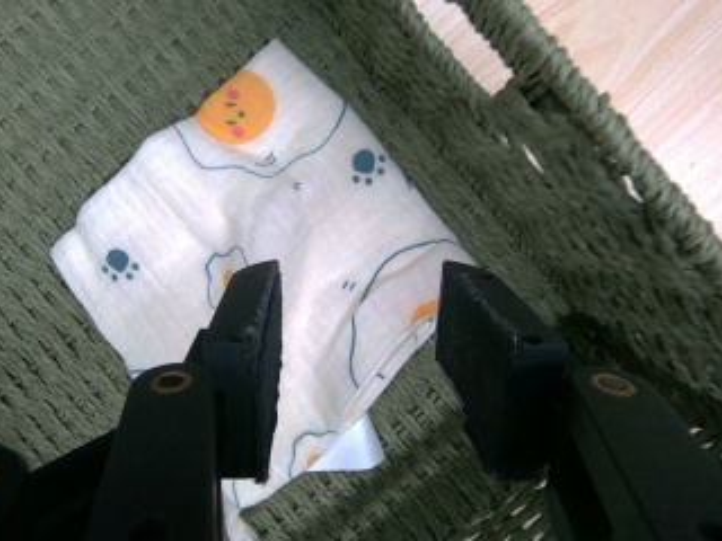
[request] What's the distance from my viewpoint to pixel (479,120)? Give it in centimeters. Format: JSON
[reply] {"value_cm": 16.8}
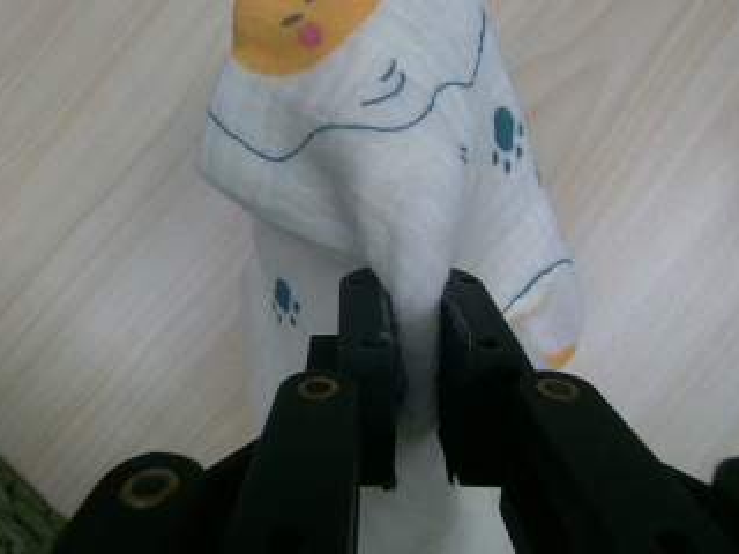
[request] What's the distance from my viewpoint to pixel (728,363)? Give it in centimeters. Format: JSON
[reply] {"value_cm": 20.4}
